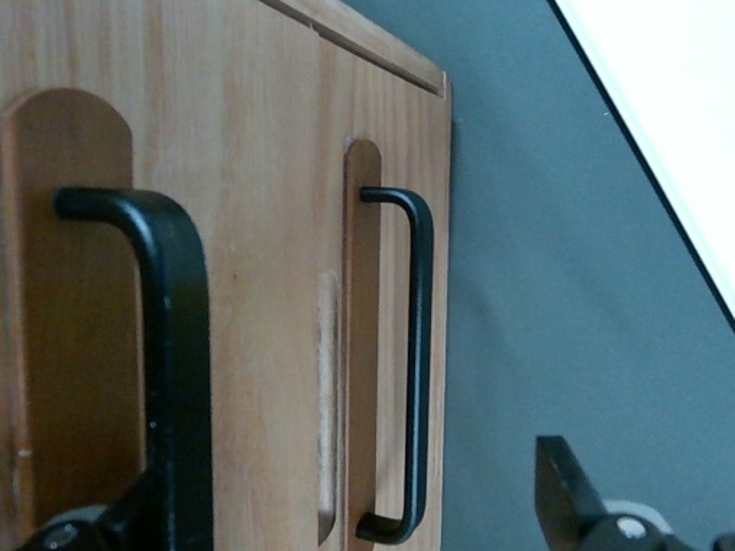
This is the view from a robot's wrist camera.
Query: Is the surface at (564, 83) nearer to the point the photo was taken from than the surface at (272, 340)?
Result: No.
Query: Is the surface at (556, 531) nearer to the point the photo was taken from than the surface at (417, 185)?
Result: Yes.
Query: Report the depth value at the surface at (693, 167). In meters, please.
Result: 0.301 m.
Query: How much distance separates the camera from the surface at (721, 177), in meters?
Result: 0.295 m.
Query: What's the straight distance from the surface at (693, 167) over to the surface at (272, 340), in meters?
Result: 0.252 m.
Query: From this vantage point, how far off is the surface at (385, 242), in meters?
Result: 0.283 m.
